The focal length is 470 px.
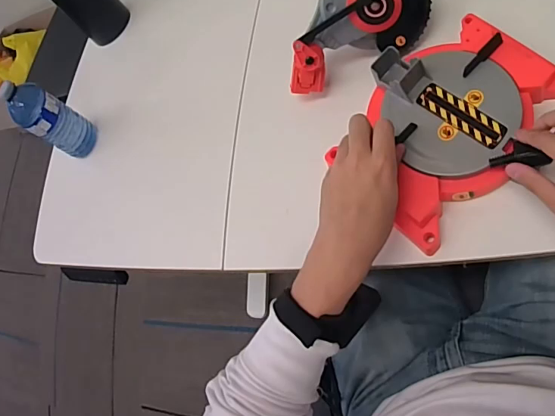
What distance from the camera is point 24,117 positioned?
63.9cm

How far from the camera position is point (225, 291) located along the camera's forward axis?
1.497m

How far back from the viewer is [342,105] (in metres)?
0.580

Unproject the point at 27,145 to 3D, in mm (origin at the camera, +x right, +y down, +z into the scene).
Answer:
(-1338, -280, 2185)

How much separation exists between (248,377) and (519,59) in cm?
44.2

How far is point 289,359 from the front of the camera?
419 mm

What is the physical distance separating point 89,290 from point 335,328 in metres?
1.571

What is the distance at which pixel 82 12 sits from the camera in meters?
0.772

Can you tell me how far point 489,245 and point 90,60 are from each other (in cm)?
79.6

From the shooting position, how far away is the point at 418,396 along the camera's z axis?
45.1 cm

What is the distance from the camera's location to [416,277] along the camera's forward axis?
614 mm

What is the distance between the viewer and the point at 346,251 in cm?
40.6

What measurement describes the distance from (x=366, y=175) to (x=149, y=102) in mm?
456

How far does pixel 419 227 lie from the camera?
17.86 inches

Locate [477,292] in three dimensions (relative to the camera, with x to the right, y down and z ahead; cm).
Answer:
(29.7, 13.4, 65.4)

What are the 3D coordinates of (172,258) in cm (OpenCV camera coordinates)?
(-14.5, 6.8, 62.2)
